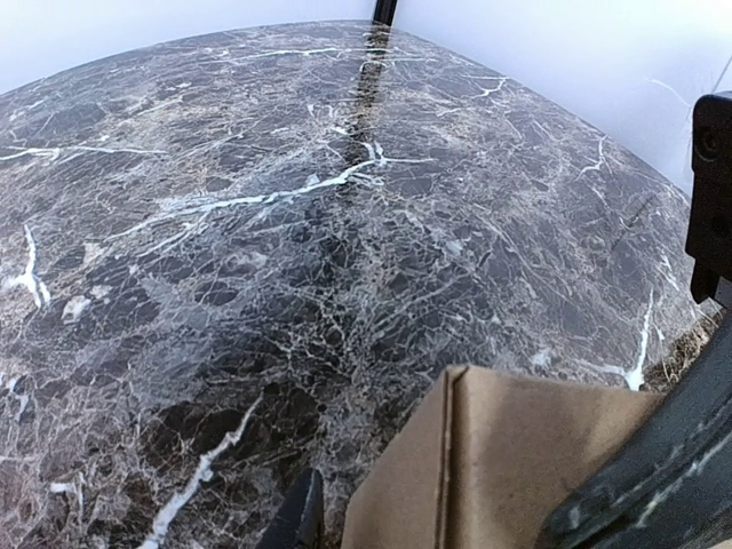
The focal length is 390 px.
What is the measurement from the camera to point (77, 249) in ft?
0.560

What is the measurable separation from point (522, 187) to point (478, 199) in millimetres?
57

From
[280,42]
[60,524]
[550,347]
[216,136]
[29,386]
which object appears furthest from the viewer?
[280,42]

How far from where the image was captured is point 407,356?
0.549ft

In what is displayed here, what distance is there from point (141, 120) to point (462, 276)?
26.5cm

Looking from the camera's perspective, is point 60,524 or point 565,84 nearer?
point 60,524

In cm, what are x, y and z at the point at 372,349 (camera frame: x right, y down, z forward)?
(0.7, 3.1, 16.6)

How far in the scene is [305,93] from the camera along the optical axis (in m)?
0.330

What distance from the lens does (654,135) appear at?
449 mm

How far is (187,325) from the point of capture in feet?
0.515

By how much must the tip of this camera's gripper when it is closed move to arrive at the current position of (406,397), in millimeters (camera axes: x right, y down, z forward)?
(18, -5, 62)

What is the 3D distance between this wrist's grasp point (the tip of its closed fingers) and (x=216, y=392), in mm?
75

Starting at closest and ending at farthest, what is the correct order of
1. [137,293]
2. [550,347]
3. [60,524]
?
[60,524] < [137,293] < [550,347]

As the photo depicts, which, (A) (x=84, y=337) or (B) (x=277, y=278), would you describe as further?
(B) (x=277, y=278)

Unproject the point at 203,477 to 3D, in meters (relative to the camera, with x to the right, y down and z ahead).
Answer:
(-0.054, 0.070, 0.118)

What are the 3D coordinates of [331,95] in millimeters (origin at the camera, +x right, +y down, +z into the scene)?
(-23, -167, 335)

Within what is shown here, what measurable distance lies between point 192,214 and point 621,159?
486mm

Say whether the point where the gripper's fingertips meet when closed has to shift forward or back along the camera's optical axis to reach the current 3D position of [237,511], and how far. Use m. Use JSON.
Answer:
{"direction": "back", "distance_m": 0.024}

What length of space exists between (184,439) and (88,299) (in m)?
0.084

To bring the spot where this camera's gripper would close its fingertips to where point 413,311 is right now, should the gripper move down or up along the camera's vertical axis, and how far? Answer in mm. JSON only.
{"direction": "up", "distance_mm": 37}

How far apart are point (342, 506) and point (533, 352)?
0.118 metres

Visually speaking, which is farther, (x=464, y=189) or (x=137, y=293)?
(x=464, y=189)

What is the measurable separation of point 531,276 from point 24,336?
0.270 metres

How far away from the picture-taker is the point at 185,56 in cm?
36.8

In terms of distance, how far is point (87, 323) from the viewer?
146mm

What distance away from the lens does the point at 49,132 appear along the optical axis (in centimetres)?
23.9

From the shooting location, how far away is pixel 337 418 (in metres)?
0.143
